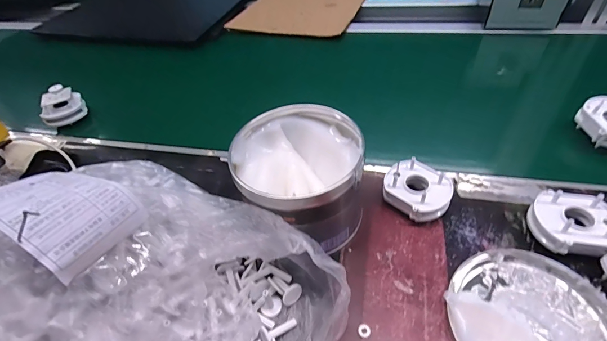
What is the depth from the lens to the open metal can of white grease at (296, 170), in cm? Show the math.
Edge pixels: (323, 105), (324, 251)
Actual span across the view ≈ 15.3 cm
Apparent span = √((324 − 323)² + (251 − 105)²) = 146 px
Focal length ≈ 330 px
Depth = focal length × actual span ÷ apparent span = 330 × 15.3 ÷ 146 = 34.6 cm
